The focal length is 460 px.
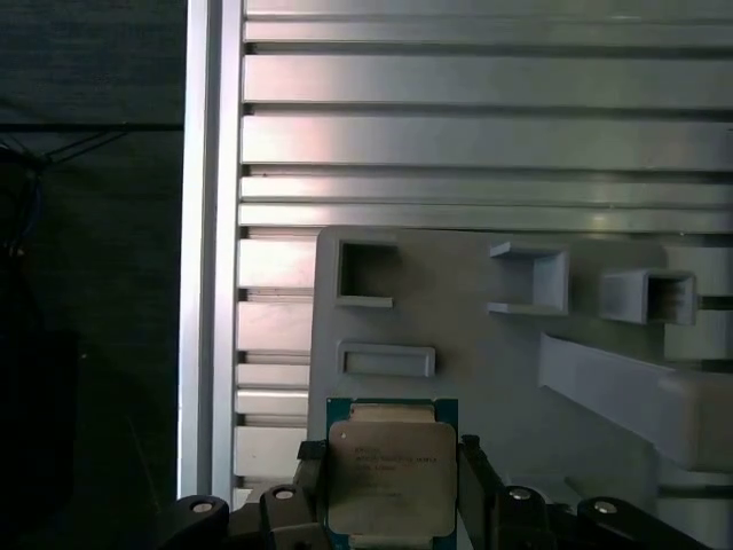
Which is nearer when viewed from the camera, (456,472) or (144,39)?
(456,472)

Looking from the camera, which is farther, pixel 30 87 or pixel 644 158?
pixel 30 87

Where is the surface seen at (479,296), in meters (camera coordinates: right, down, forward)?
(0.071, 0.010, 0.281)

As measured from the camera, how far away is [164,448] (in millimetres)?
1140

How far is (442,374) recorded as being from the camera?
280 millimetres

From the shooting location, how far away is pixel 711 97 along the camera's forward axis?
11.28 inches

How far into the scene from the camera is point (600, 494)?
0.913ft

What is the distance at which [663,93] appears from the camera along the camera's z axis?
0.287 meters

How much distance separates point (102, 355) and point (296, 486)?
4.026ft

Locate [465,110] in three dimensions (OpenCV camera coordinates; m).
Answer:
(0.065, -0.109, 0.291)

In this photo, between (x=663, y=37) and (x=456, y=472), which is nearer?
(x=456, y=472)

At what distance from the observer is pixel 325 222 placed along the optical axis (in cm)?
29.1

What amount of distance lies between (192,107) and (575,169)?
24.9 centimetres

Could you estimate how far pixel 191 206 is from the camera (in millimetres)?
292

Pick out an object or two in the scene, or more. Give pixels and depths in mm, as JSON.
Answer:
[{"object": "cpu", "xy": [389, 460], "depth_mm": 152}]

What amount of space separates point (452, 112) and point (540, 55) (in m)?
0.067

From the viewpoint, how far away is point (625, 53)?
28.8 cm

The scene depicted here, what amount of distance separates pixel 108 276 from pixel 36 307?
194 mm
